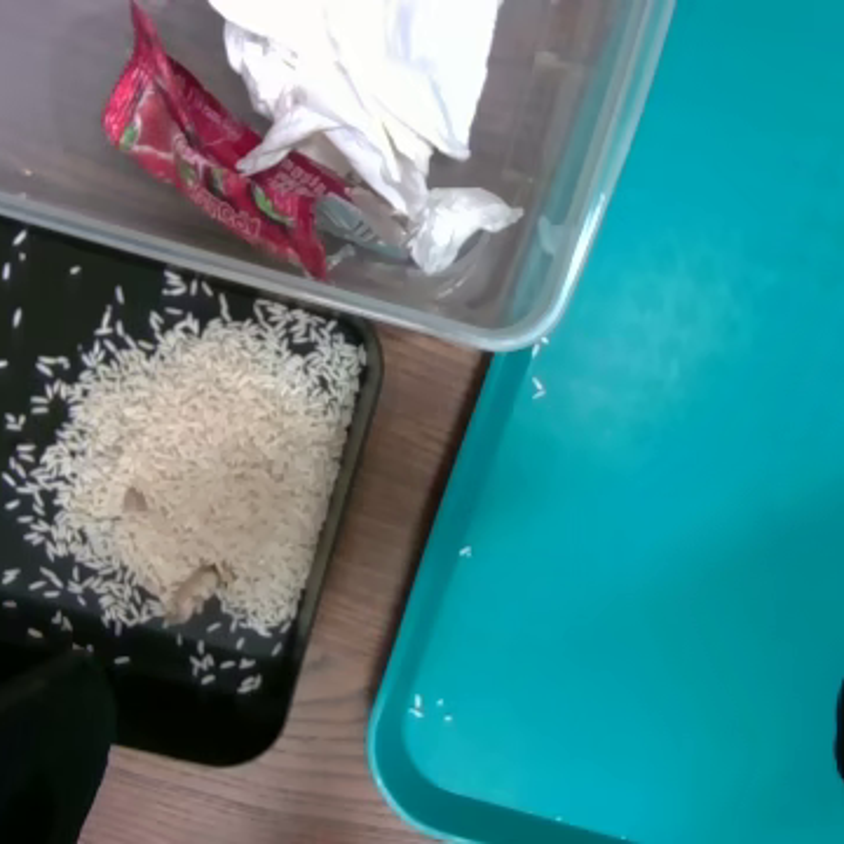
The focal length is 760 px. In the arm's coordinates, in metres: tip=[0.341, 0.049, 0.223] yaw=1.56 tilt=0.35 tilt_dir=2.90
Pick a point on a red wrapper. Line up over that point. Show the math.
Red wrapper: pixel (172, 125)
Where the gripper would land: (432, 443)
Offset right in the picture ≈ -0.089 m
Offset up in the picture ≈ 0.114 m
Picture right, in the arm's axes = (cos(yaw), sin(yaw)) = (cos(1.56), sin(1.56)) = (0.011, 1.000)
Picture up, in the arm's axes = (-sin(yaw), cos(yaw)) = (-1.000, 0.011)
Move = offset right · picture right + offset up · picture up = -0.089 · (0.011, 1.000) + 0.114 · (-1.000, 0.011) = (-0.115, -0.088) m
New position = tip + move = (0.341, 0.049) + (-0.115, -0.088) = (0.226, -0.039) m
Distance to move = √((-0.115)² + (-0.088)²) = 0.145 m
Lined up to begin with (within 0.02 m)? 0.145 ≥ 0.02, so no
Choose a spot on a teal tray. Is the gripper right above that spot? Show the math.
Teal tray: pixel (821, 458)
Where the gripper would land: (432, 443)
Offset right in the picture ≈ 0.170 m
Offset up in the picture ≈ -0.006 m
Picture right, in the arm's axes = (cos(yaw), sin(yaw)) = (cos(1.56), sin(1.56)) = (0.011, 1.000)
Picture up, in the arm's axes = (-sin(yaw), cos(yaw)) = (-1.000, 0.011)
Move = offset right · picture right + offset up · picture up = 0.170 · (0.011, 1.000) + (-0.006) · (-1.000, 0.011) = (0.008, 0.170) m
New position = tip + move = (0.341, 0.049) + (0.008, 0.170) = (0.349, 0.219) m
Distance to move = √(0.008² + 0.170²) = 0.170 m
Lined up (within 0.02 m)? 0.170 ≥ 0.02, so no
